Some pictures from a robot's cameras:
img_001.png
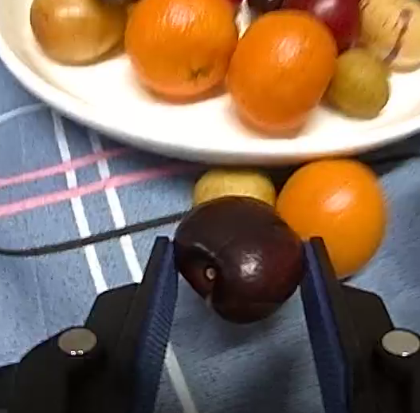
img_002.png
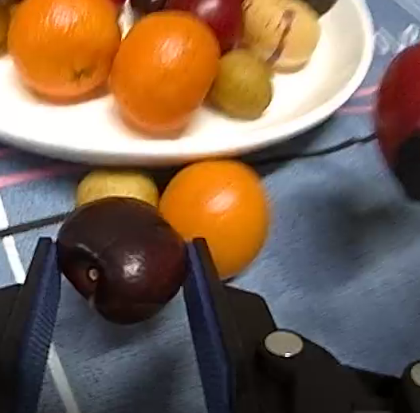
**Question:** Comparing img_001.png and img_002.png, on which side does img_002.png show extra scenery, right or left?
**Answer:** right

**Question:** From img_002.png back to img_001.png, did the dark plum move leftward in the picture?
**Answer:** no

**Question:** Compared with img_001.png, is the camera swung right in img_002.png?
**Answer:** yes

